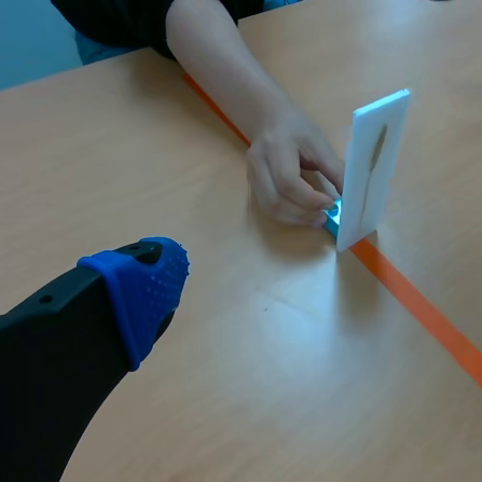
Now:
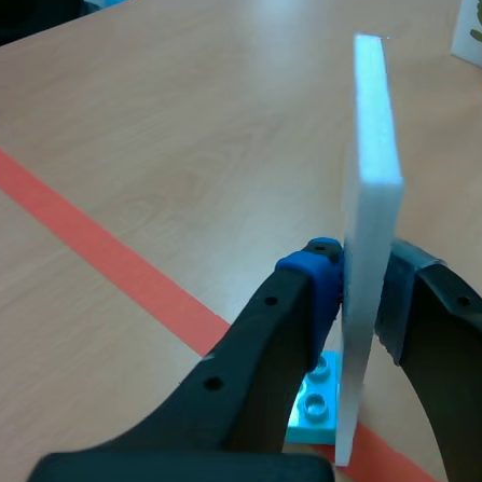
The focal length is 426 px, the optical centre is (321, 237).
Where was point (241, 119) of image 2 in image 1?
[351, 99]
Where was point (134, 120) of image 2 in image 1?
[291, 88]
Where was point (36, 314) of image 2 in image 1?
[237, 173]
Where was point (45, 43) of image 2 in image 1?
[243, 30]
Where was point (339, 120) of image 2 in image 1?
[409, 110]
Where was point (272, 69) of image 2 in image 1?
[377, 71]
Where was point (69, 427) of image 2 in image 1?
[251, 219]
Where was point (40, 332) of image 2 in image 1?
[239, 181]
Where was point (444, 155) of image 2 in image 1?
[465, 143]
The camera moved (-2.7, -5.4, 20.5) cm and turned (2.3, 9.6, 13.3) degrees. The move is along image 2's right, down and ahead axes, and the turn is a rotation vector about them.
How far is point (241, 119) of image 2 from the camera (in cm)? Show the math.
Match in image 1: (351, 99)
Lens distortion: small
Corrected for the turn = (351, 99) rotated by (-2.3, -9.6, -13.3) degrees = (250, 122)
Disparity in x = 250 - 241 = 9 px, too small to triangulate
Estimated depth ~ 29.7 cm
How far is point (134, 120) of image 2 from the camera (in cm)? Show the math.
Match in image 1: (291, 88)
Lens distortion: small
Corrected for the turn = (291, 88) rotated by (-2.3, -9.6, -13.3) degrees = (187, 122)
Disparity in x = 187 - 134 = 53 px
Pixels from centre = 187 - 321 = -134 px
Depth = (focal length * move right - pixels from centre * move ahead) / disparity = (426 * (-2.7) - (-134) * 20.5) / 53 = (-1150.2 - (-2747)) / 53 = 1596.8 / 53 = 30.1 cm
